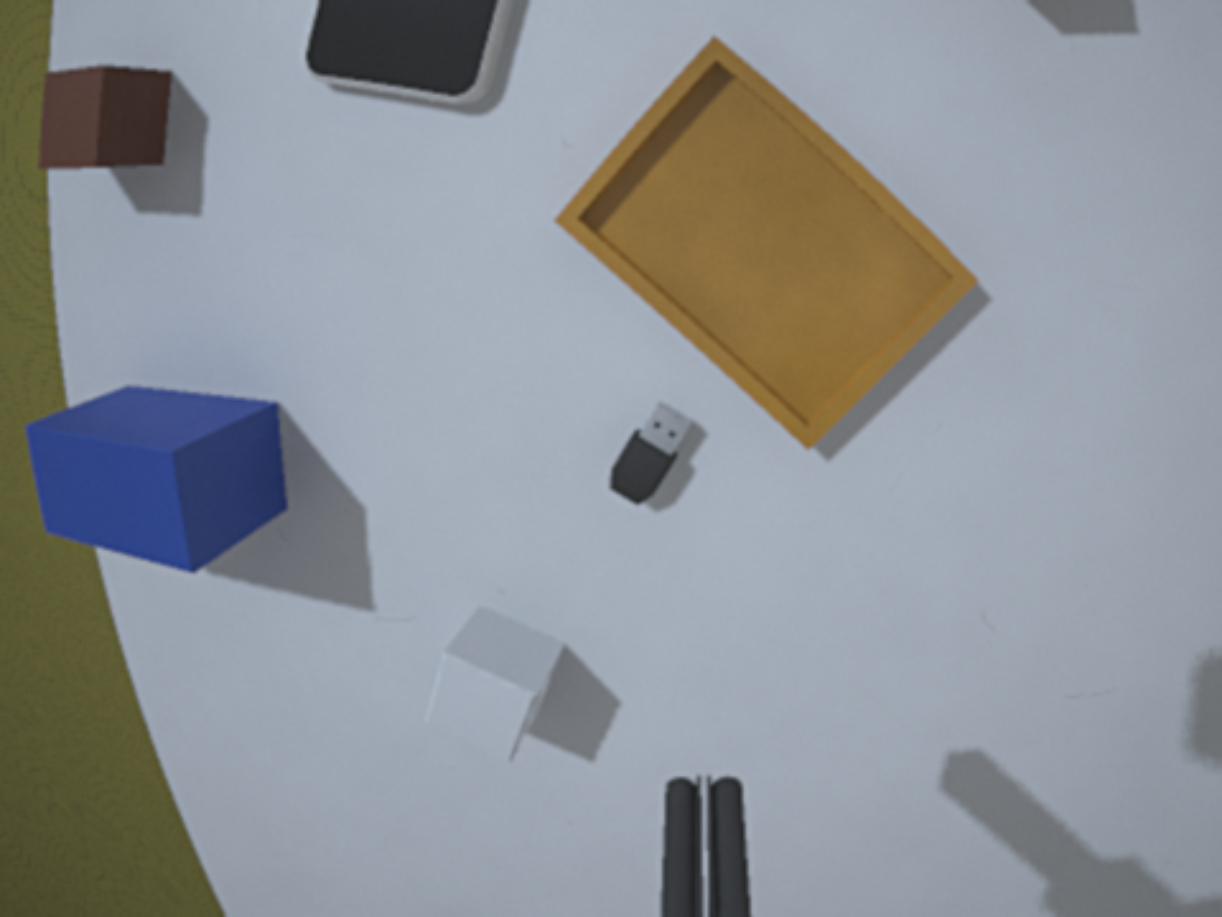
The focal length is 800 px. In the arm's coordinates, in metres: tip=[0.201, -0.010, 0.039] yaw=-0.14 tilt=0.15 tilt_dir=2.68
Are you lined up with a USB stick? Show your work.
USB stick: at (647, 454)
Spot straight below the gripper: (751, 552)
Offset right in the image ≈ -0.031 m
Offset up in the image ≈ 0.037 m
Image right, in the arm's axes = (cos(yaw), sin(yaw)) = (cos(-0.14), sin(-0.14)) = (0.990, -0.140)
Image up, in the arm's axes = (-sin(yaw), cos(yaw)) = (0.140, 0.990)
Move = offset right × image right + offset up × image up = -0.031 × (0.990, -0.140) + 0.037 × (0.140, 0.990) = (-0.026, 0.041) m
Goal = tip + move = (0.201, -0.010) + (-0.026, 0.041) = (0.175, 0.031) m
Length of the move = √((-0.026)² + 0.041²) = 0.049 m
Lined up (within 0.02 m)? 0.049 ≥ 0.02, so no
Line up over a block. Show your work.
Block: at (492, 683)
Spot straight below the gripper: (751, 552)
Offset right in the image ≈ -0.083 m
Offset up in the image ≈ -0.037 m
Image right, in the arm's axes = (cos(yaw), sin(yaw)) = (cos(-0.14), sin(-0.14)) = (0.990, -0.140)
Image up, in the arm's axes = (-sin(yaw), cos(yaw)) = (0.140, 0.990)
Move = offset right × image right + offset up × image up = -0.083 × (0.990, -0.140) + (-0.037) × (0.140, 0.990) = (-0.087, -0.025) m
Goal = tip + move = (0.201, -0.010) + (-0.087, -0.025) = (0.114, -0.035) m
Length of the move = √((-0.087)² + (-0.025)²) = 0.091 m
Lined up before moving (within 0.02 m)? 0.091 ≥ 0.02, so no
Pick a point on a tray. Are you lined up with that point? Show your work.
Tray: at (765, 243)
Spot straight below the gripper: (751, 552)
Offset right in the image ≈ 0.004 m
Offset up in the image ≈ 0.101 m
Image right, in the arm's axes = (cos(yaw), sin(yaw)) = (cos(-0.14), sin(-0.14)) = (0.990, -0.140)
Image up, in the arm's axes = (-sin(yaw), cos(yaw)) = (0.140, 0.990)
Move = offset right × image right + offset up × image up = 0.004 × (0.990, -0.140) + 0.101 × (0.140, 0.990) = (0.018, 0.099) m
Goal = tip + move = (0.201, -0.010) + (0.018, 0.099) = (0.219, 0.089) m
Length of the move = √(0.018² + 0.099²) = 0.101 m
Lined up (within 0.02 m)? 0.101 ≥ 0.02, so no
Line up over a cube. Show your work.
Cube: at (105, 118)
Spot straight below the gripper: (751, 552)
Offset right in the image ≈ -0.219 m
Offset up in the image ≈ 0.165 m
Image right, in the arm's axes = (cos(yaw), sin(yaw)) = (cos(-0.14), sin(-0.14)) = (0.990, -0.140)
Image up, in the arm's axes = (-sin(yaw), cos(yaw)) = (0.140, 0.990)
Move = offset right × image right + offset up × image up = -0.219 × (0.990, -0.140) + 0.165 × (0.140, 0.990) = (-0.194, 0.194) m
Goal = tip + move = (0.201, -0.010) + (-0.194, 0.194) = (0.007, 0.184) m
Length of the move = √((-0.194)² + 0.194²) = 0.274 m
Lined up before moving (within 0.02 m)? 0.274 ≥ 0.02, so no
